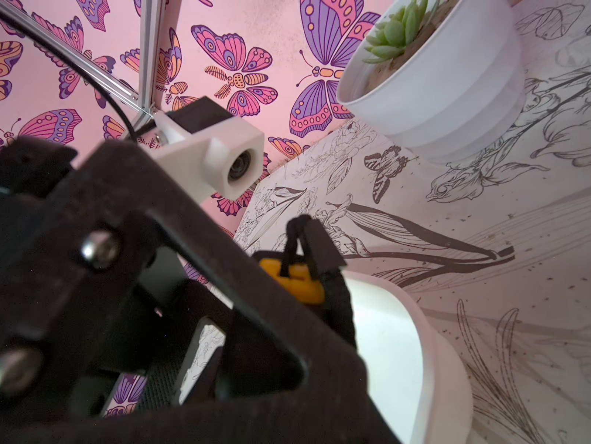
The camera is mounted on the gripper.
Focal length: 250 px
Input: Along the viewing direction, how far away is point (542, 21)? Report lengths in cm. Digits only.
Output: 25.0
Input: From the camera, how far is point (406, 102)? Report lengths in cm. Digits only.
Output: 19.3
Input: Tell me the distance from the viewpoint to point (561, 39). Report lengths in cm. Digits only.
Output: 22.6
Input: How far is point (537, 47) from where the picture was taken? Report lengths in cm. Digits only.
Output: 24.1
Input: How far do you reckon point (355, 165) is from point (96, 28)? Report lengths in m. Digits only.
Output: 0.660
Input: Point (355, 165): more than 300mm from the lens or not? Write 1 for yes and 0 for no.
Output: 1
